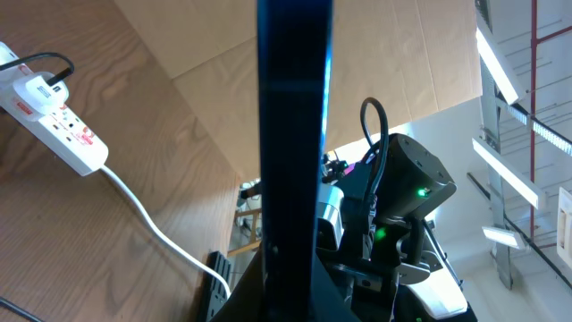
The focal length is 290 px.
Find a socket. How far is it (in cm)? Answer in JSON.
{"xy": [60, 129], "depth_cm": 41.2}
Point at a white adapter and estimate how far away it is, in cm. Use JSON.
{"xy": [32, 99], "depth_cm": 36.2}
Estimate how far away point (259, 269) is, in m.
0.074
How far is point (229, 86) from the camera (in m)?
0.819
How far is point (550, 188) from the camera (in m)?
3.676
